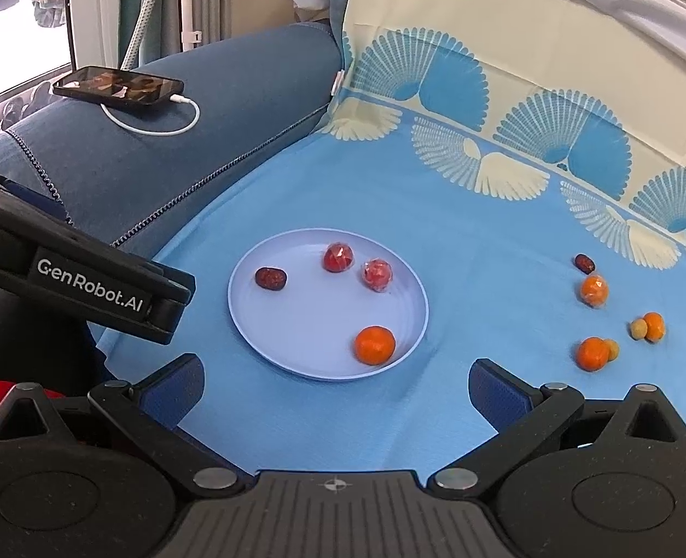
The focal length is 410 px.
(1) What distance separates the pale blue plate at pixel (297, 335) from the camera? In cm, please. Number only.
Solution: 39.1
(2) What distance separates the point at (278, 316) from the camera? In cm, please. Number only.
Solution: 40.3
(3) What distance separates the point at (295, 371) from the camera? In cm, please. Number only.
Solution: 34.8
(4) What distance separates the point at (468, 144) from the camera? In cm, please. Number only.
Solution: 71.3
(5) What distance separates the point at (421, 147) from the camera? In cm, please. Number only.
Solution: 70.4
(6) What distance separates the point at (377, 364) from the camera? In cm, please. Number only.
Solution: 36.8
